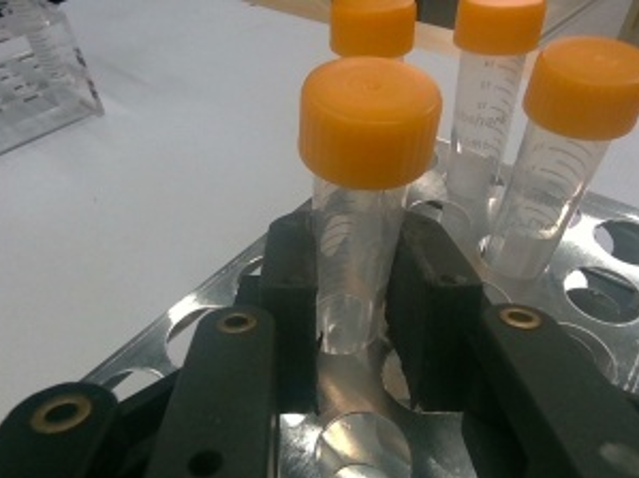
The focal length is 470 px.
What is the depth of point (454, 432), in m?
0.081
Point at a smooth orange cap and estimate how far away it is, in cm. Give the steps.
Location: (499, 24)
Opposite edges: (456, 27), (541, 27)
Apparent size = 541 - 456 = 85 px
Actual size ≈ 2.0 cm
Depth = focal length · actual size / apparent size = 470 · 2.0 / 85 = 11.1 cm
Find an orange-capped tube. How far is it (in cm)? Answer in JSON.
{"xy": [593, 73], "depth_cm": 8.3}
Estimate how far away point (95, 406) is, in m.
0.058
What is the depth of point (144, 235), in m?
0.251
